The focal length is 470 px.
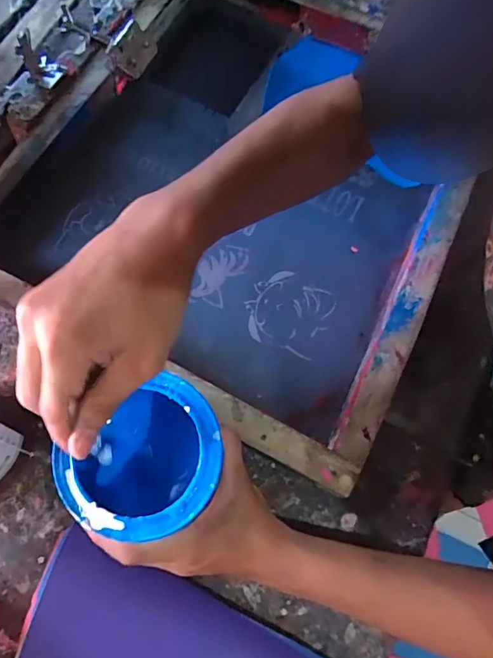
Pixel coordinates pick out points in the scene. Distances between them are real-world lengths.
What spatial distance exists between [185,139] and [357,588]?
49.0 centimetres

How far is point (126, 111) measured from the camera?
0.556 meters

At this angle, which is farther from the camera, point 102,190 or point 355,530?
point 102,190

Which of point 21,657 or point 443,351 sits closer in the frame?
point 21,657

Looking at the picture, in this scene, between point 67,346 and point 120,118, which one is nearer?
point 67,346

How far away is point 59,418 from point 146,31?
540mm

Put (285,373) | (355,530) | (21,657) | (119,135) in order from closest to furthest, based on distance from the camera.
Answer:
(21,657), (355,530), (285,373), (119,135)

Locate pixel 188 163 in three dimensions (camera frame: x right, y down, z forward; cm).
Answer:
(-7.1, -19.7, 55.9)

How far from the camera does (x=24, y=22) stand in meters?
0.633

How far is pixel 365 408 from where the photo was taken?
0.429 meters

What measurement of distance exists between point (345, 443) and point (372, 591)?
11.1 cm

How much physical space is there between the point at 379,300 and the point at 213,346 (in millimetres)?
182

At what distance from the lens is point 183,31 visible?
2.019ft

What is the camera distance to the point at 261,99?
1.946 ft

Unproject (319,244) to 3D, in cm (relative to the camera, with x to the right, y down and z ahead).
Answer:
(7.7, -9.3, 53.2)

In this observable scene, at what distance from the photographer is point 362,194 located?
22.00 inches

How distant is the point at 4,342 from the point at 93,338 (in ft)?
0.973

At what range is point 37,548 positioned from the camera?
0.394m

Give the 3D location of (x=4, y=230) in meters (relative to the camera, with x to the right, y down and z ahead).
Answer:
(-0.253, -0.103, 0.467)

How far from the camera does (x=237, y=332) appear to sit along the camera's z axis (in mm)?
482

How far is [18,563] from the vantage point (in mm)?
387

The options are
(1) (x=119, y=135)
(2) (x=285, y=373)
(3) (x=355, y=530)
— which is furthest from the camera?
(1) (x=119, y=135)

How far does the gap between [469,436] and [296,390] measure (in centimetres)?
18.1
